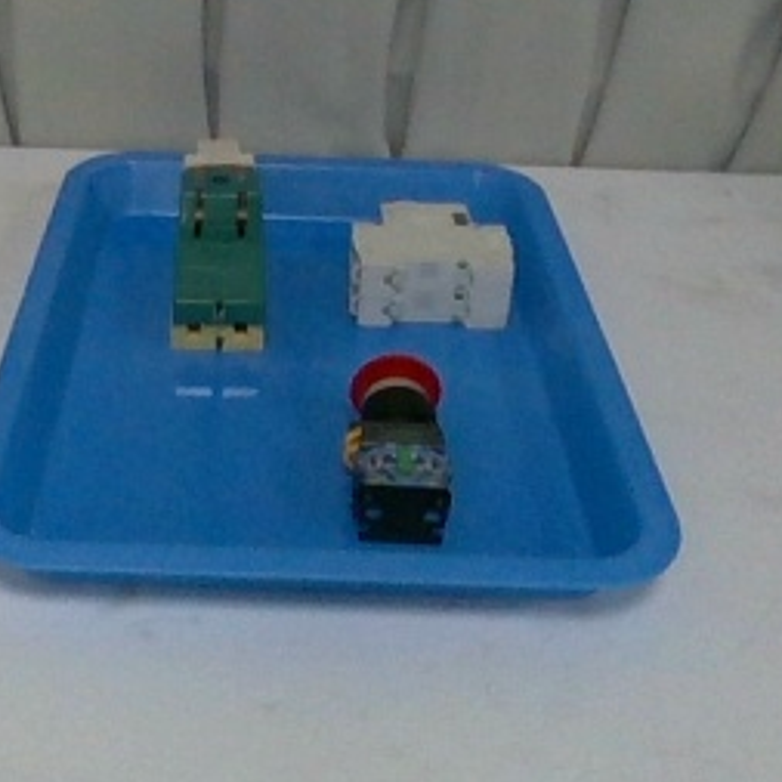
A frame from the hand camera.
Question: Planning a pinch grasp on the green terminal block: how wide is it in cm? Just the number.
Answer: 4.2

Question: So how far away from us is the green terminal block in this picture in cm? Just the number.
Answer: 60.5

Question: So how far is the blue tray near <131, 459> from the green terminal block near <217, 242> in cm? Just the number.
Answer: 13.6

